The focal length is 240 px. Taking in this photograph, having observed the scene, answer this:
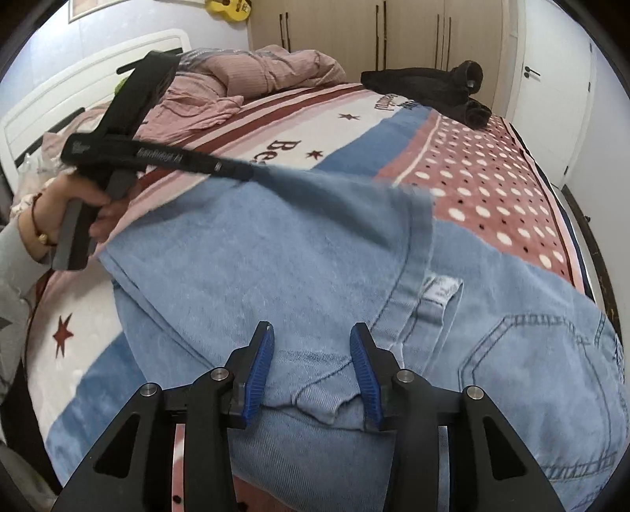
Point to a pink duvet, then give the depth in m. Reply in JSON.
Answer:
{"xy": [255, 74], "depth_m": 0.637}

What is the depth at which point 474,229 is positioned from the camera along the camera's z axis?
199 millimetres

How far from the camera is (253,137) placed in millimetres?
395

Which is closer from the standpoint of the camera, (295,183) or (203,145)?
(295,183)

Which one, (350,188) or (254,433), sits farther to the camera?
(350,188)

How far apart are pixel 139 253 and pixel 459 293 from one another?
9.59 inches

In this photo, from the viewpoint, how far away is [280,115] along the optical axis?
490 millimetres

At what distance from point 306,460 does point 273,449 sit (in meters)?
0.015

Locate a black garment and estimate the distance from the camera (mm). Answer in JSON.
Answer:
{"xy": [428, 88], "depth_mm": 528}

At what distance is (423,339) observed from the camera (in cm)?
11.1

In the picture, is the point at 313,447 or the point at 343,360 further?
the point at 343,360

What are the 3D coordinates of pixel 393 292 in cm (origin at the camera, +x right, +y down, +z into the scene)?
(4.6, 1.3, 12.7)

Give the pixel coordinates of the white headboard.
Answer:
(78,74)

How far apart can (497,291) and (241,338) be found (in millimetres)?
161

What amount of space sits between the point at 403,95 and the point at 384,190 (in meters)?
0.786

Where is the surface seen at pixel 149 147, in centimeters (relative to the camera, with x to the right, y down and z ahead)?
(-11.1, -8.4, 12.6)

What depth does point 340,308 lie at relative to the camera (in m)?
0.127

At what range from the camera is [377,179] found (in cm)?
26.4

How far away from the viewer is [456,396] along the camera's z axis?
6.5cm

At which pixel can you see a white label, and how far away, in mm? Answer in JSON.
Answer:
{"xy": [443, 290], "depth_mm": 121}

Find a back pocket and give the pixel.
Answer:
(551,354)

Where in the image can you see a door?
(551, 78)

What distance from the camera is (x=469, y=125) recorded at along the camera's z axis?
0.450 meters
